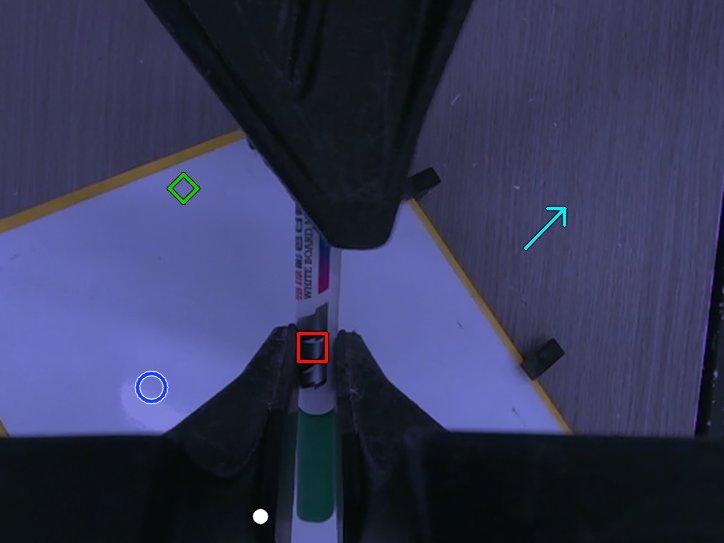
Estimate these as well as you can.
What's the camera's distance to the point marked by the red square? The point marked by the red square is at a depth of 14 centimeters.
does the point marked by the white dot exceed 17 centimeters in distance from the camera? nope
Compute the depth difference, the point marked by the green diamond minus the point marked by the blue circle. Along the depth axis, the point marked by the green diamond lies beyond the point marked by the blue circle by 4 centimeters.
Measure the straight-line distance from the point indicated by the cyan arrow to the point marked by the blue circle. The distance separating the point indicated by the cyan arrow and the point marked by the blue circle is roughly 29 centimeters.
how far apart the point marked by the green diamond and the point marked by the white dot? The Euclidean distance from the point marked by the green diamond to the point marked by the white dot measures 27 centimeters.
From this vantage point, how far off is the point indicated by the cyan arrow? Along the camera's viewing axis, the point indicated by the cyan arrow is 41 centimeters out.
